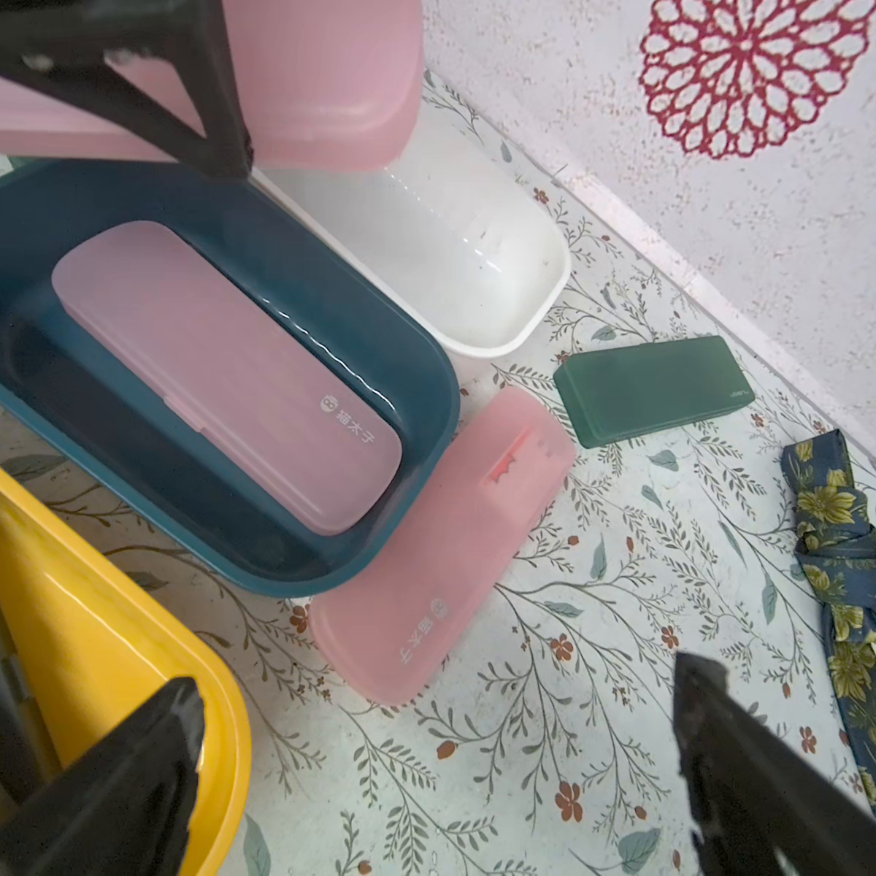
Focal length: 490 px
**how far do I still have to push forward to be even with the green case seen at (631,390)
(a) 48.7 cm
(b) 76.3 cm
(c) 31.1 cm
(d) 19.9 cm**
c

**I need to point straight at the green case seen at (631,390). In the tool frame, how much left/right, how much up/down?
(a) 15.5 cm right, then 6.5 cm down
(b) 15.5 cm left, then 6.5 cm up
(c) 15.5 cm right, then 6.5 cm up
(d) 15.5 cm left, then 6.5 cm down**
a

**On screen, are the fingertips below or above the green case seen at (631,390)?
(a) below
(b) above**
a

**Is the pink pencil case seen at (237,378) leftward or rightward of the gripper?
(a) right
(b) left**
b

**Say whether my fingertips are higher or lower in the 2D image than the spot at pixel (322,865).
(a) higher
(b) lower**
a

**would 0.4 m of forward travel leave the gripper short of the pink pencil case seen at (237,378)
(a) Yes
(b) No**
b

